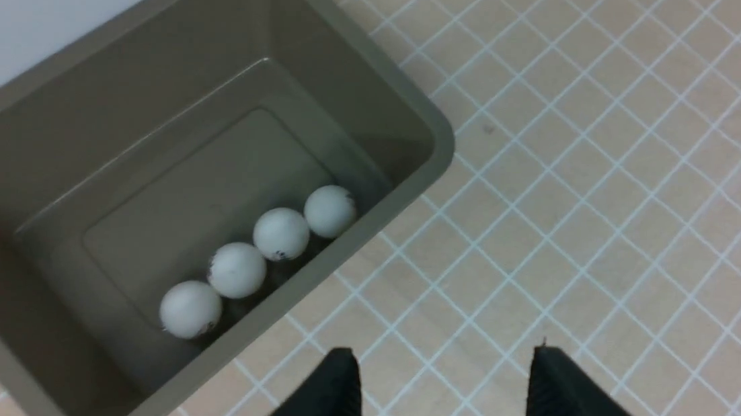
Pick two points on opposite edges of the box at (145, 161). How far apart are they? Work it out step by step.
True size ~ 22.4 cm
Edges: (53, 55), (280, 317)
Apparent size = sqrt((280 - 53)**2 + (317 - 55)**2) = 347 px
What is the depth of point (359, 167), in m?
0.495
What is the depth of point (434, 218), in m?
0.493
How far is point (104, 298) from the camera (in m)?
0.437
